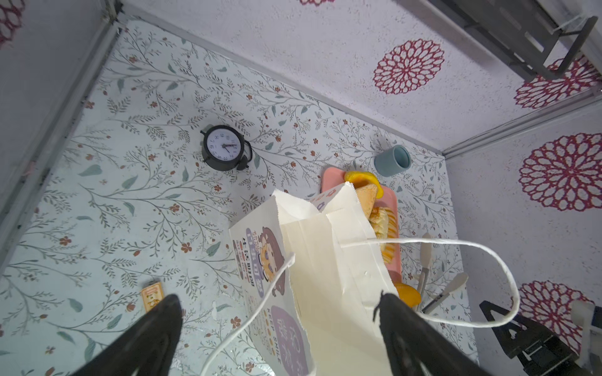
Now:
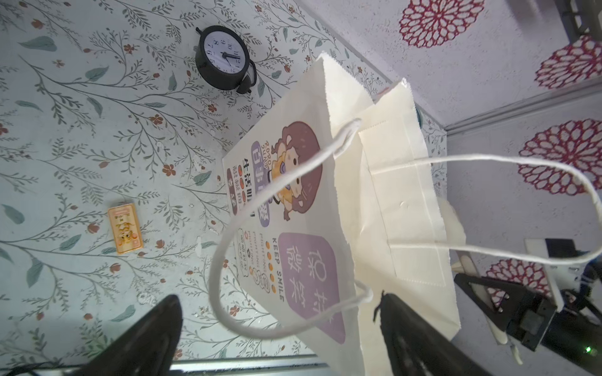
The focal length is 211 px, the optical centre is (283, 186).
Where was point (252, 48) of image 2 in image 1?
[247, 130]
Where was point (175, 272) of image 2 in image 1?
[196, 336]
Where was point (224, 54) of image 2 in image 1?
[223, 145]
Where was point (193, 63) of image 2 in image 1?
[200, 155]
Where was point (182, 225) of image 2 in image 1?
[200, 293]
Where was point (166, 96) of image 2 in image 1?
[181, 187]
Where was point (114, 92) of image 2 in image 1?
[142, 194]
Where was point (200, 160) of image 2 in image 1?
[211, 234]
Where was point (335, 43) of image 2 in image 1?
[319, 105]
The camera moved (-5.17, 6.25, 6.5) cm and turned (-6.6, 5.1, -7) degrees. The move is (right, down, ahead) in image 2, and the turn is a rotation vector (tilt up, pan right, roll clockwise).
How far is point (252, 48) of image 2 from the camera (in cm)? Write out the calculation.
Same point in image 1: (247, 130)
Lens distortion: small, but non-square pixels can throw off triangulation
Depth by eye ≈ 42.9 cm
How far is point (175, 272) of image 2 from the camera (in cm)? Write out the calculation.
Same point in image 1: (196, 336)
Lens distortion: small, but non-square pixels can throw off triangulation
Depth by eye ≈ 31.5 cm
